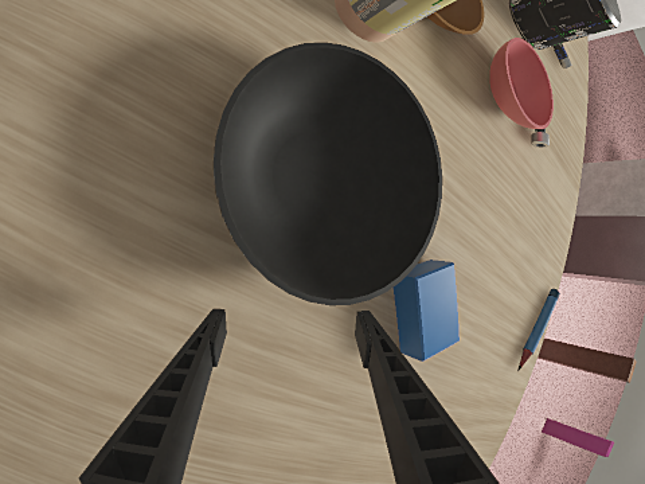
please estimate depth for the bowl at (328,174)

Approx. 21.8 centimetres.

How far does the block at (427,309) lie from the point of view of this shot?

Approx. 23.4 centimetres.

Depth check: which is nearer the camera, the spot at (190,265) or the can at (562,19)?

The spot at (190,265).

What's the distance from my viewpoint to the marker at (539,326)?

Approx. 34.3 centimetres.

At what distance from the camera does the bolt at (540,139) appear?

Approx. 32.2 centimetres.

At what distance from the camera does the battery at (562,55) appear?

Approx. 36.9 centimetres.

